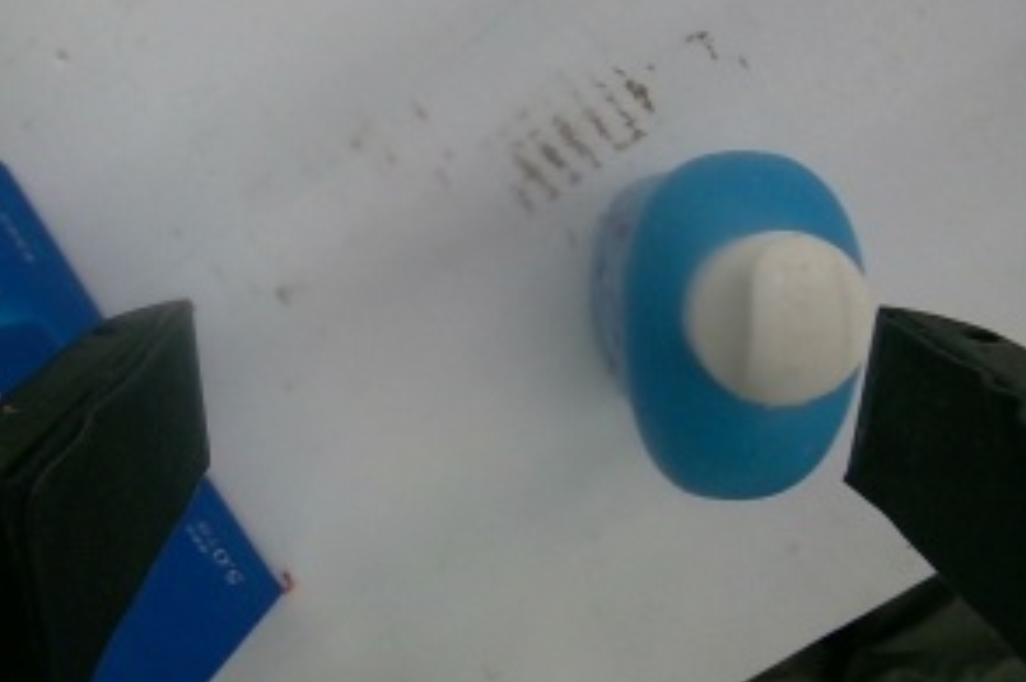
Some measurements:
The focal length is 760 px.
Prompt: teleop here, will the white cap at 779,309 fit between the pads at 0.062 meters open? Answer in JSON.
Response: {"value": true}

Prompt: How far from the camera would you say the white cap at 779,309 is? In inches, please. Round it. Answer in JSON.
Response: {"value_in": 5}

